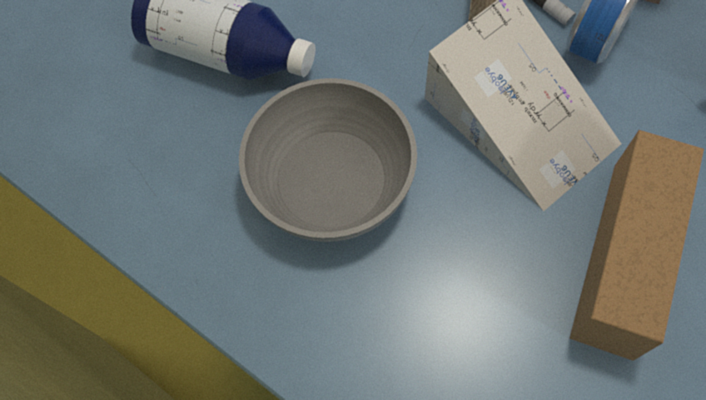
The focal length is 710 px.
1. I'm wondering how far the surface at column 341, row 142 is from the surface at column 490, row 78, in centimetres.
About 14 centimeters.
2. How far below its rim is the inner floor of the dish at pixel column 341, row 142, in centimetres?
About 4 centimeters.
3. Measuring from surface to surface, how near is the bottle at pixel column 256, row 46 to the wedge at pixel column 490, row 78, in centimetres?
About 10 centimeters.
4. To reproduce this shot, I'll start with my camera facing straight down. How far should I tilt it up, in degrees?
About 24°.
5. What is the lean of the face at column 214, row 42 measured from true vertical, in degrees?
About 40°.
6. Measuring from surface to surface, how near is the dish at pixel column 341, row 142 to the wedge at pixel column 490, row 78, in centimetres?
About 4 centimeters.
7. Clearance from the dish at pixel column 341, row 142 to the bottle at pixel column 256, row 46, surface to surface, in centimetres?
About 2 centimeters.
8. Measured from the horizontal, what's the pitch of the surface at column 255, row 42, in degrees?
About 44°.
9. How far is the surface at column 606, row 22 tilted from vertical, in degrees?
About 38°.
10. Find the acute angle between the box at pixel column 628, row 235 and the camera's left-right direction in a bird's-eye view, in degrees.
About 69°.
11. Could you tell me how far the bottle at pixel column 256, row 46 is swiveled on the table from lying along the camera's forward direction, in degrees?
About 63°.
